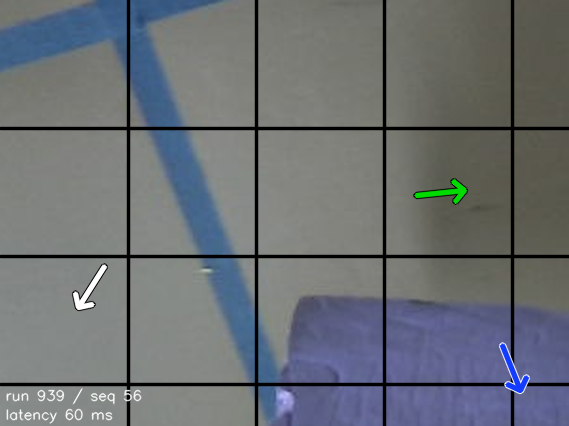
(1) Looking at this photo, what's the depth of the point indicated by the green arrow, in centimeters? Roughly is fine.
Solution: 23cm
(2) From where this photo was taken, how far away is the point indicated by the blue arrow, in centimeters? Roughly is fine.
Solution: 14cm
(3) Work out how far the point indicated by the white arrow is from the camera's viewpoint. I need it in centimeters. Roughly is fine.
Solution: 26cm
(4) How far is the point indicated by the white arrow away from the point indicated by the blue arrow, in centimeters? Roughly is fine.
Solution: 15cm
